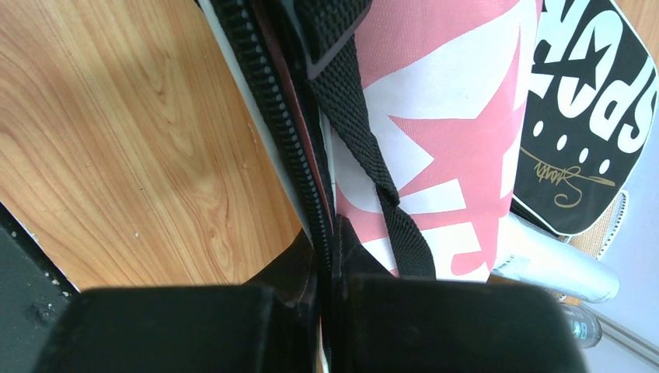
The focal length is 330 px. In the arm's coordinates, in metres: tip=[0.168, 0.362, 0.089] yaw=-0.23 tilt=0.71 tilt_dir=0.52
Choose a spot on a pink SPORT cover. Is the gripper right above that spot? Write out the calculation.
Pink SPORT cover: pixel (444, 50)
Where the gripper would land: (255, 174)
Gap right in the picture ≈ 0.039 m
Gap up in the picture ≈ 0.072 m
Picture right, in the arm's axes = (cos(yaw), sin(yaw)) = (cos(-0.23), sin(-0.23)) = (0.974, -0.228)
Picture up, in the arm's axes = (-sin(yaw), cos(yaw)) = (0.228, 0.974)
Move = gap right × picture right + gap up × picture up = 0.039 × (0.974, -0.228) + 0.072 × (0.228, 0.974) = (0.054, 0.061) m
Target = tip + move = (0.168, 0.362) + (0.054, 0.061) = (0.222, 0.423) m
Length of the move = √(0.054² + 0.061²) = 0.081 m
Lined up (within 0.02 m)? 0.081 ≥ 0.02, so no
